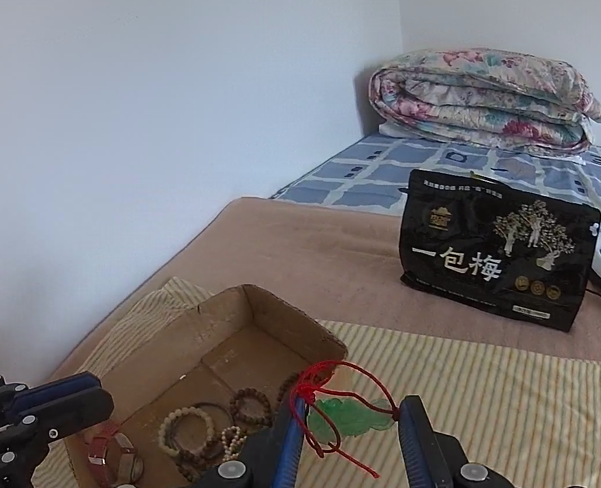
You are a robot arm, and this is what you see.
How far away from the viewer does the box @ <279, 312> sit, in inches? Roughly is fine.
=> 15 inches
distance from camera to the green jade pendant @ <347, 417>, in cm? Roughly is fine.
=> 11 centimetres
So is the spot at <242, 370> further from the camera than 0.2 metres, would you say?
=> Yes
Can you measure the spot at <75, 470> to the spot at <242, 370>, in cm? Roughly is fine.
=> 20 centimetres
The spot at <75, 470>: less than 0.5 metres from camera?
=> Yes
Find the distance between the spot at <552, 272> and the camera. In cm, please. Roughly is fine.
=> 33 centimetres
